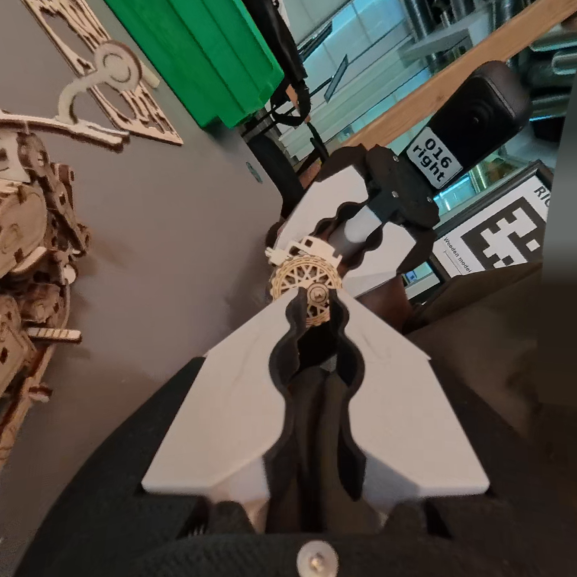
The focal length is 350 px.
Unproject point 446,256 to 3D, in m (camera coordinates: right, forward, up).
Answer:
(0.364, 0.770, 0.070)

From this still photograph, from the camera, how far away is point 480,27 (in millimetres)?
3420

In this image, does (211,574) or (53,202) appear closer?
(211,574)

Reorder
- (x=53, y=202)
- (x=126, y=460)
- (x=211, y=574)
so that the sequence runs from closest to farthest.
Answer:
(x=211, y=574) < (x=126, y=460) < (x=53, y=202)

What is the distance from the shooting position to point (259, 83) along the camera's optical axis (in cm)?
38.5

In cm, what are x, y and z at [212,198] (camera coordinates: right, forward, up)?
(-6.6, 33.5, 7.8)

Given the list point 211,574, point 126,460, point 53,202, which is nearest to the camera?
point 211,574

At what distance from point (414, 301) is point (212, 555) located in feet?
2.662

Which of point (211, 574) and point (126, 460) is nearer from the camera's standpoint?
point (211, 574)

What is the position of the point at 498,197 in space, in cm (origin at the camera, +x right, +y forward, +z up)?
(46.4, 74.5, 19.6)

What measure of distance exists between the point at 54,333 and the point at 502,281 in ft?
1.255

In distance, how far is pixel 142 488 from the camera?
6.3 cm

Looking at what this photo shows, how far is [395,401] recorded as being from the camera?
77 millimetres

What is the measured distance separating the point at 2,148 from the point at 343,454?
11.2 cm

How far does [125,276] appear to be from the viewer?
18.2cm

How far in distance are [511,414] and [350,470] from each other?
0.203 metres

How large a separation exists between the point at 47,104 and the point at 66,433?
0.179 meters

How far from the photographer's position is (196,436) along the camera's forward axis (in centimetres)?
7.3

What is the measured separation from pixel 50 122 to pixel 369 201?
19.7cm

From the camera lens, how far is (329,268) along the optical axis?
0.165 meters

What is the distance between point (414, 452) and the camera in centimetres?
6.5

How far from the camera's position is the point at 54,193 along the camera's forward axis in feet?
0.370
